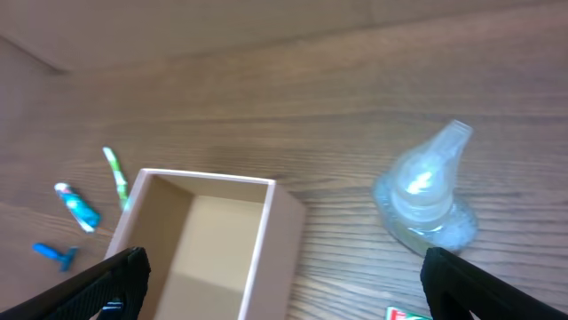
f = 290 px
After going 2 inches forward, am I still short of the bottle near (429, 218)? Answer: yes
Does the bottle near (429, 218) lie left or right of the jaws? Tell me briefly. Answer: I'm going with right.
